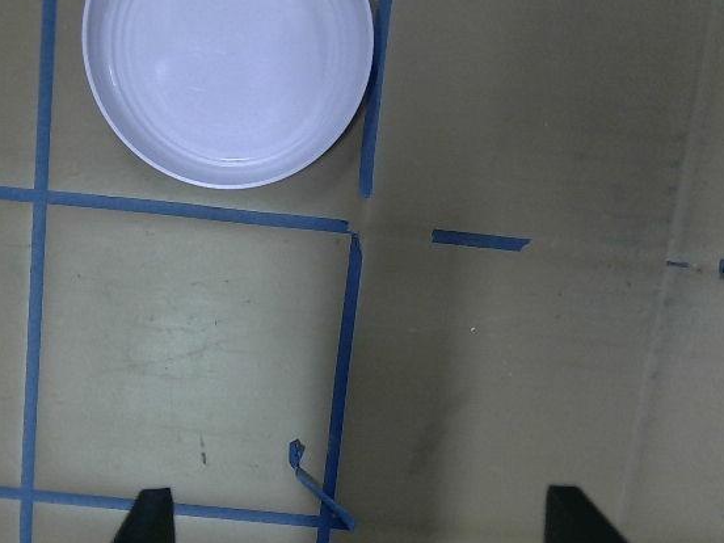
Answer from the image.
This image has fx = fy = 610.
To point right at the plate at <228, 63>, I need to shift 76 millimetres to the left and 181 millimetres up.
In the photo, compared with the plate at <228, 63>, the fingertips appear lower.
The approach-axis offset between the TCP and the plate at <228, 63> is 300 millimetres.
